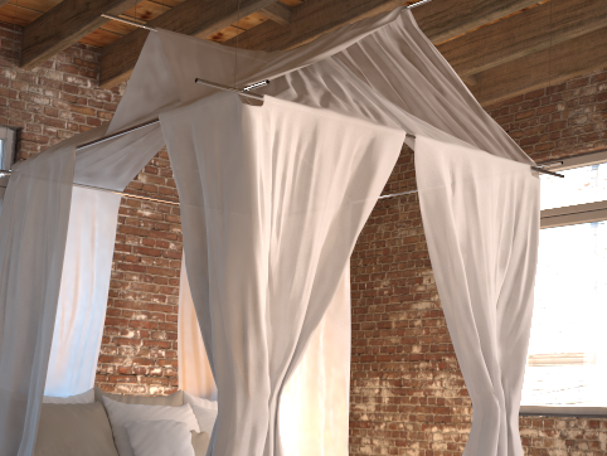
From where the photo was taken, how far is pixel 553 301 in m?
7.64

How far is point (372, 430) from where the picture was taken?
8.80 metres

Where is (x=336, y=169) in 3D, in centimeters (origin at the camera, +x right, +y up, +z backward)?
(14, 24, -468)

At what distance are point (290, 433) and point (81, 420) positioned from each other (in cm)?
145

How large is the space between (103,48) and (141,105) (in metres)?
2.50

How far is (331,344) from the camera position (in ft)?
21.8

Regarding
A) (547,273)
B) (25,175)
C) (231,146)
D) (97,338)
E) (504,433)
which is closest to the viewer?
(231,146)

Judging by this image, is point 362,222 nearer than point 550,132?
Yes

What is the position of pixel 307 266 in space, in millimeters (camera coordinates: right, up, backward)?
(20, -158, -4517)

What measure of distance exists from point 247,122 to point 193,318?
2.62m

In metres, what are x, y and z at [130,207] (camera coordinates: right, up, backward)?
(-1.24, 0.14, -8.08)

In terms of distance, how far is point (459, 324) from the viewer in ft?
16.8

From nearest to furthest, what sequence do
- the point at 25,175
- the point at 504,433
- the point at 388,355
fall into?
the point at 504,433
the point at 25,175
the point at 388,355

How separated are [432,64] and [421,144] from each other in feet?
1.56

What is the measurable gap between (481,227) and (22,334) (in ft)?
7.85

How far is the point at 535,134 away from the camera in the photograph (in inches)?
310

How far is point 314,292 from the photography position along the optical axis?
4640 mm

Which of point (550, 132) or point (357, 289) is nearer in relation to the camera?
point (550, 132)

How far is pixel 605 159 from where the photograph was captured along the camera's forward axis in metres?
7.45

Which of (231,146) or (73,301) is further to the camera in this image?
(73,301)

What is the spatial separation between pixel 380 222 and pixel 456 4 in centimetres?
255

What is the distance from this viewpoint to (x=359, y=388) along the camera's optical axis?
354 inches

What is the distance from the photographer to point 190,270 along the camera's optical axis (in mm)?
4637
